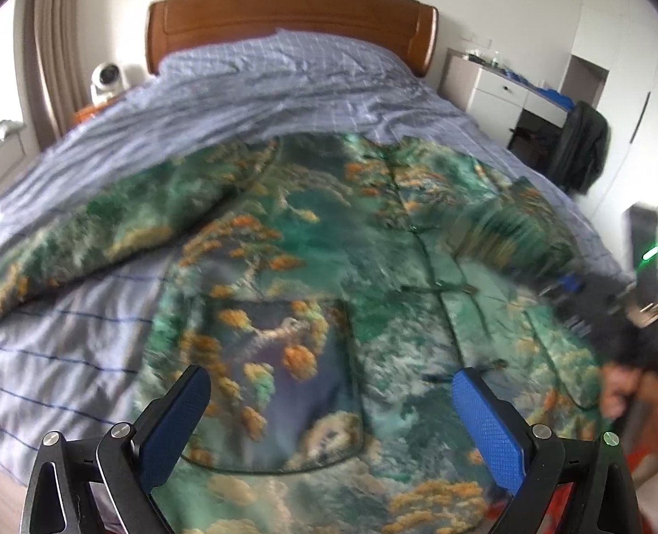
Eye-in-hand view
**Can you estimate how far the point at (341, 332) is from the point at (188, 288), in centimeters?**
Between the point at (188, 288) and the point at (341, 332), the distance is 14.1 centimeters.

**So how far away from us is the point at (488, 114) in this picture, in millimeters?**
The point at (488, 114) is at a depth of 1427 millimeters.

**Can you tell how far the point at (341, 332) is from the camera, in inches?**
The distance from the camera to the point at (341, 332) is 8.9 inches.

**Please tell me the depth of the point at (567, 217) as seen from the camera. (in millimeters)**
The point at (567, 217) has a depth from the camera of 470 millimeters.

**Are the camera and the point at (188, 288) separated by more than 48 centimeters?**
Nope.

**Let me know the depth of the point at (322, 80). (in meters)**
From where the picture was taken, the point at (322, 80) is about 1.044 meters away.

